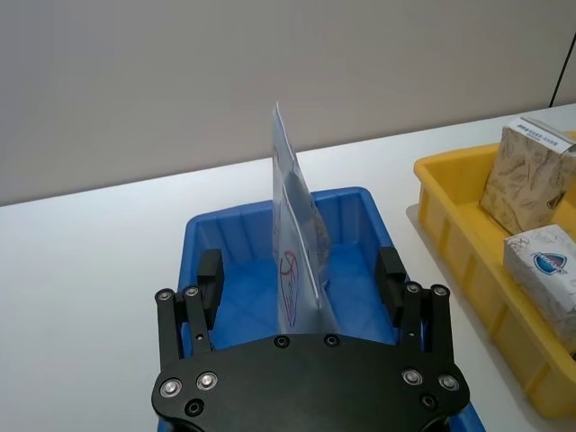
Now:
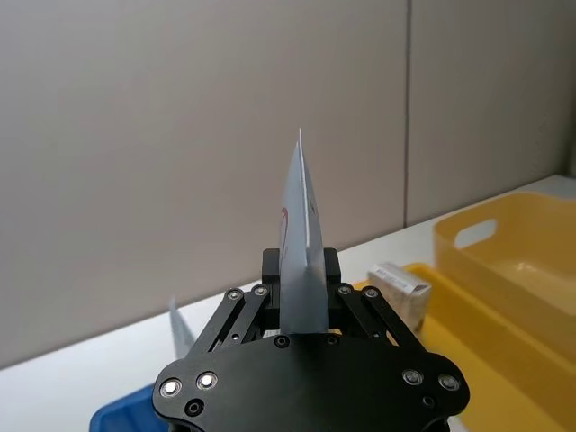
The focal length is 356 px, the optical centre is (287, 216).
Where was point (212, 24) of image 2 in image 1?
out of view
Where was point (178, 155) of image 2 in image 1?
out of view
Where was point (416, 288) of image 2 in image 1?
[570, 148]
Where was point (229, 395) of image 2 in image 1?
on the gripper
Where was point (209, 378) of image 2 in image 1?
on the gripper
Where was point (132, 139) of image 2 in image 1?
out of view
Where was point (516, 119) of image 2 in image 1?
out of view
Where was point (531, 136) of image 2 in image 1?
out of view
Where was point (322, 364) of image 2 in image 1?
on the gripper
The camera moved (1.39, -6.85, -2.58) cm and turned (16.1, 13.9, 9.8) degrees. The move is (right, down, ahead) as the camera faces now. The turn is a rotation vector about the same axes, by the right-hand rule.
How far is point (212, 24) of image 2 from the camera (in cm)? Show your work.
In image 1: out of view, so can't triangulate
Depth: about 38.2 cm
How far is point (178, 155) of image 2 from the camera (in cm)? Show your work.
In image 1: out of view, so can't triangulate
Depth: about 41.9 cm
